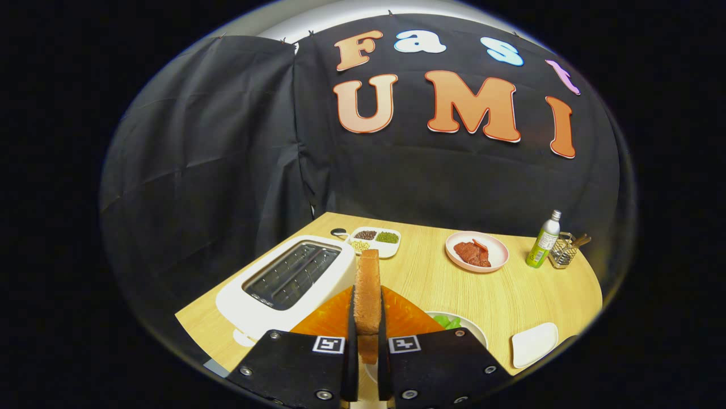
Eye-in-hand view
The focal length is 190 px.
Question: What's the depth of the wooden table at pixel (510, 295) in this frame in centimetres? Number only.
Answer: 30.3

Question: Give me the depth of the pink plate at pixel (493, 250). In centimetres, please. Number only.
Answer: 49.1

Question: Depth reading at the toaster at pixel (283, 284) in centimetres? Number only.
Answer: 19.8

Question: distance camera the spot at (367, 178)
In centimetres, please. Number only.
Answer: 88.4

